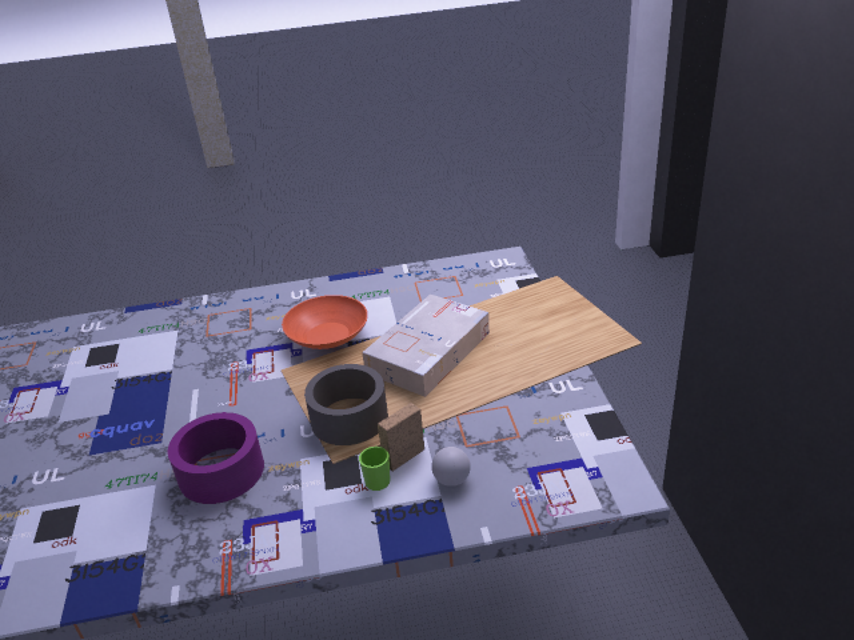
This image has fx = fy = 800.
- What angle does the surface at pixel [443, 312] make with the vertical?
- 90°.
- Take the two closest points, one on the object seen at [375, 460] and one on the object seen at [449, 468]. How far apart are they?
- 47 mm.
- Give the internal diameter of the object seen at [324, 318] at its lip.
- 116 mm.
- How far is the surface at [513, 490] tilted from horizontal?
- 0°.
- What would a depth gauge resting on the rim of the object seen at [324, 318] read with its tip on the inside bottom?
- 28 mm.
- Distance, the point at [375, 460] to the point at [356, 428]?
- 54 mm.
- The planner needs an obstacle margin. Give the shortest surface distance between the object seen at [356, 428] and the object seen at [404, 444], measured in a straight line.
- 42 mm.
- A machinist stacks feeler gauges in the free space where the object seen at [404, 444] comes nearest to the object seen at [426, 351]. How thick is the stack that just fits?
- 80 mm.
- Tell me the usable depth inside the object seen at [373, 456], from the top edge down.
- 36 mm.
